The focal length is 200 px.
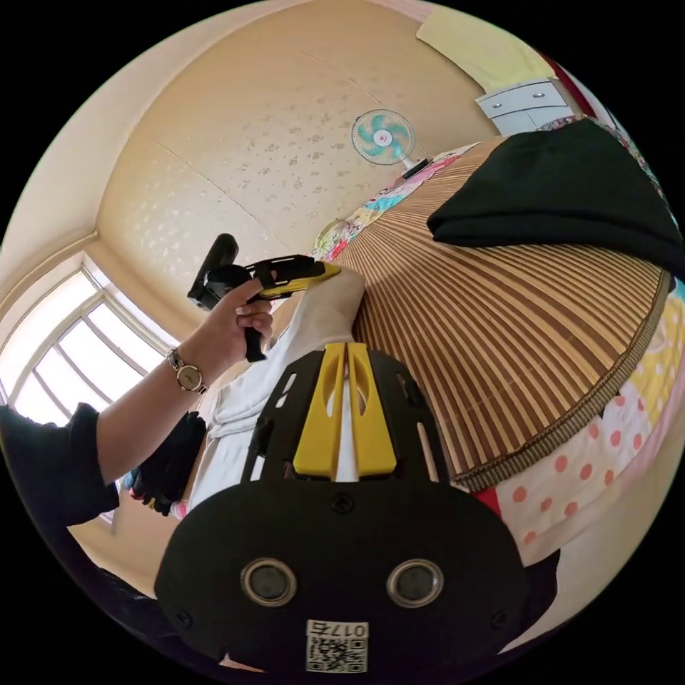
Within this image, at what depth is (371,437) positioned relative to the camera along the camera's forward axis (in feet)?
0.224

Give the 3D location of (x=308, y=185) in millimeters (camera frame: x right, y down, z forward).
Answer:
(-258, -1216, 1183)

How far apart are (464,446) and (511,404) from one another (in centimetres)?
4.1

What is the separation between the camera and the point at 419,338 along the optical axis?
198 mm

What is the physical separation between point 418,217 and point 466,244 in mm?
272

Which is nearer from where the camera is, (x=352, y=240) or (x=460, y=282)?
(x=460, y=282)

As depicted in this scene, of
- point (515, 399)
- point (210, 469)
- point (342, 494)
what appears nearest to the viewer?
point (342, 494)

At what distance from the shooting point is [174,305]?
5.630ft

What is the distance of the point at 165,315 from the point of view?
5.444 ft

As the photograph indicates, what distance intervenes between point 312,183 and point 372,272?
4.427ft

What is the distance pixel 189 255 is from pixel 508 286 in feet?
7.253

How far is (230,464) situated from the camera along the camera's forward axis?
0.300 metres

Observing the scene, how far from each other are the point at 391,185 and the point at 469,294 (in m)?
1.451

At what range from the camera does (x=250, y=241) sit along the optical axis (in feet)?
4.676

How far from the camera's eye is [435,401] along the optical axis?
14.3cm

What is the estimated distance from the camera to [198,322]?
1870mm

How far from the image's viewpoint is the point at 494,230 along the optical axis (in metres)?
0.171

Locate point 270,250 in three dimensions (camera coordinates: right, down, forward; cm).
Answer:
(-60.9, -82.7, 148.3)

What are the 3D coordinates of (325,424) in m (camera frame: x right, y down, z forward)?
(-0.007, 0.028, 0.073)

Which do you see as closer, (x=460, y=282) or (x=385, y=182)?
(x=460, y=282)

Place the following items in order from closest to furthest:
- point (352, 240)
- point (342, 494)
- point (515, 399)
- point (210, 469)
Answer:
point (342, 494), point (515, 399), point (210, 469), point (352, 240)

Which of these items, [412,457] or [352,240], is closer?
[412,457]

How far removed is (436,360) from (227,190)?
6.209 feet
